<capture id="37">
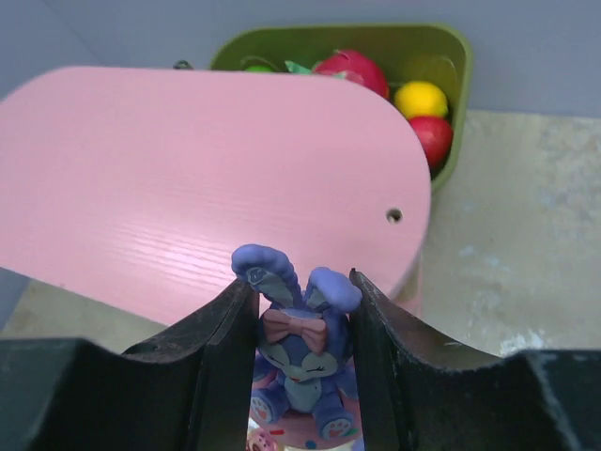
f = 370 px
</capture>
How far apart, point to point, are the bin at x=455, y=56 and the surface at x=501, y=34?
~0.064m
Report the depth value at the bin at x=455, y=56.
~0.482m
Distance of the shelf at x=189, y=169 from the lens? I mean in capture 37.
~0.244m
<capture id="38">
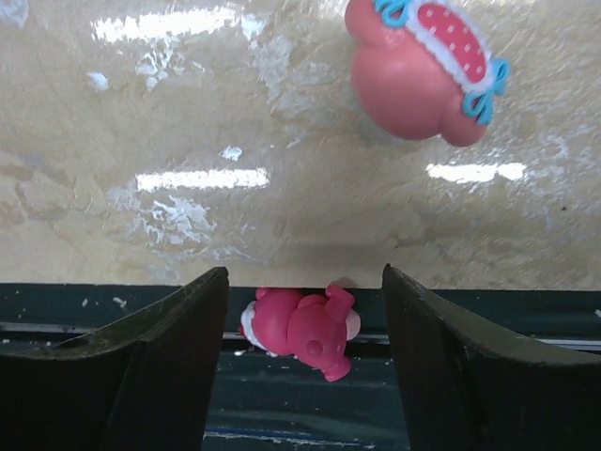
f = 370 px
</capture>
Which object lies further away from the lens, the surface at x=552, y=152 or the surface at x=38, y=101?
The surface at x=38, y=101
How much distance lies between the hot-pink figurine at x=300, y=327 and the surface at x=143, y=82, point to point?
~0.136m
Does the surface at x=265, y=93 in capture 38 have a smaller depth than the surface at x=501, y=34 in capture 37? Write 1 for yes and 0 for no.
1
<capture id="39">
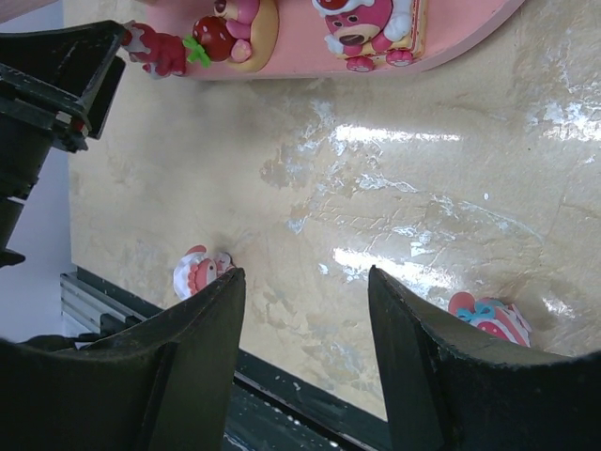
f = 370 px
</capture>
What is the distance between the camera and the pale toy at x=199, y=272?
~0.346m
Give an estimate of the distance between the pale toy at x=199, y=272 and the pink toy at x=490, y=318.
~0.252m
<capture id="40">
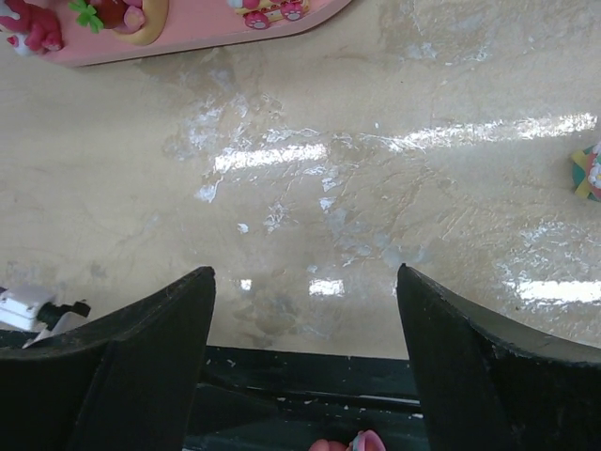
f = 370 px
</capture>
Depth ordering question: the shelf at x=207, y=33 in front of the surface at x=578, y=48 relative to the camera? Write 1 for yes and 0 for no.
0
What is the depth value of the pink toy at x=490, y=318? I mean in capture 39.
~0.184m
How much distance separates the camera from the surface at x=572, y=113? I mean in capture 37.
~0.558m
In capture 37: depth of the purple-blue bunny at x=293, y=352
~0.121m
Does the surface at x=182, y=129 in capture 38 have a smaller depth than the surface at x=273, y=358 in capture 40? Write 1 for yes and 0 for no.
1
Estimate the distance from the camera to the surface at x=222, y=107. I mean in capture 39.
~0.376m
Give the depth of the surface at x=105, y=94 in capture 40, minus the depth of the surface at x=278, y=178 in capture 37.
0.138m
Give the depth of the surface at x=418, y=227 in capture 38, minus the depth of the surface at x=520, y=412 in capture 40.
0.111m
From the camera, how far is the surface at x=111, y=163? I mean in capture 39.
~0.547m
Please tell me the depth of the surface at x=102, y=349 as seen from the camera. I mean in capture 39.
~0.068m
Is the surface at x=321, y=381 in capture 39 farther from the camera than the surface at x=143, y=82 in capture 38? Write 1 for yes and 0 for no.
1
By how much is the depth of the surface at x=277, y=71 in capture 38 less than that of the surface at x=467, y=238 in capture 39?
0.078m
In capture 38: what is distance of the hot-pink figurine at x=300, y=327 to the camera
~0.179m
